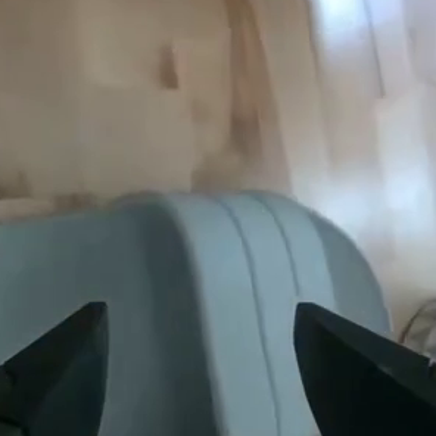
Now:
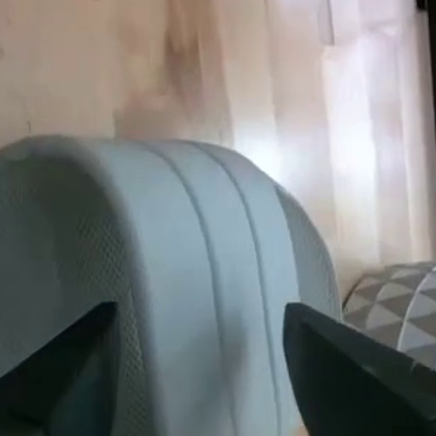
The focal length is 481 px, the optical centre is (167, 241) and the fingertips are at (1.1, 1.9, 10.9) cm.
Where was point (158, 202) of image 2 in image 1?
[216, 238]
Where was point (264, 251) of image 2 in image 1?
[300, 266]
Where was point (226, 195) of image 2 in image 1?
[269, 231]
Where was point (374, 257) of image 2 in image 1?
out of view
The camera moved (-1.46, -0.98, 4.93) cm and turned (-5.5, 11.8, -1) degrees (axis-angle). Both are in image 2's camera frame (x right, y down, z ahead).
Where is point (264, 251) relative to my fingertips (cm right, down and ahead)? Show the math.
Match in image 1: (300, 266)
Lens distortion: small
Corrected for the turn = (300, 266) rotated by (5.5, -11.8, 1) degrees = (198, 221)
Parallax in x = 198 - 264 = -66 px
Pixels from centre = 198 - 167 = 31 px
Depth = (focal length * move right - pixels from centre * move ahead) / parallax = (481 * (-1.46) - 31 * 4.93) / (-66) = (-702.26 - 152.83) / (-66) = -855.09 / (-66) = 13.0 cm
Right of the camera = (x - centre x) * depth / focal length = (264 - 167) * 13.0 / 481 = 2.6 cm
Down from the camera = (y - centre y) * depth / focal length = (251 - 241) * 13.0 / 481 = 0.3 cm
From the fingertips = (right, down, depth) - fingertips = (2.6, 0.3, 13.0) - (1.1, 1.9, 10.9) = (1.5, -1.6, 2.1) cm
Would the fingertips close on that exact spot? no
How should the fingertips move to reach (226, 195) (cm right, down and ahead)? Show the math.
Match in image 1: (269, 231)
Lens distortion: small
Corrected for the turn = (269, 231) rotated by (5.5, -11.8, 1) degrees = (169, 186)
Parallax in x = 169 - 226 = -57 px
Pixels from centre = 169 - 167 = 2 px
Depth = (focal length * move right - pixels from centre * move ahead) / parallax = (481 * (-1.46) - 2 * 4.93) / (-57) = (-702.26 - 9.86) / (-57) = -712.12 / (-57) = 12.5 cm
Right of the camera = (x - centre x) * depth / focal length = (226 - 167) * 12.5 / 481 = 1.5 cm
Down from the camera = (y - centre y) * depth / focal length = (195 - 241) * 12.5 / 481 = -1.2 cm
From the fingertips = (right, down, depth) - fingertips = (1.5, -1.2, 12.5) - (1.1, 1.9, 10.9) = (0.4, -3.1, 1.6) cm
Would the fingertips close on that exact spot? no
